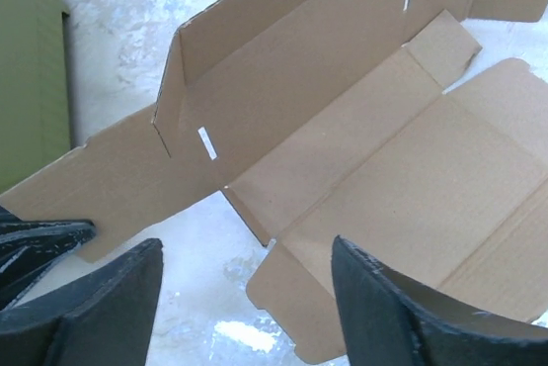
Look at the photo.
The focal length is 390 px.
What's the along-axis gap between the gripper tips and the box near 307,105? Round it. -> Around 15 centimetres to go.
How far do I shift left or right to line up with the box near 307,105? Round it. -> Best guess: 4 centimetres right.
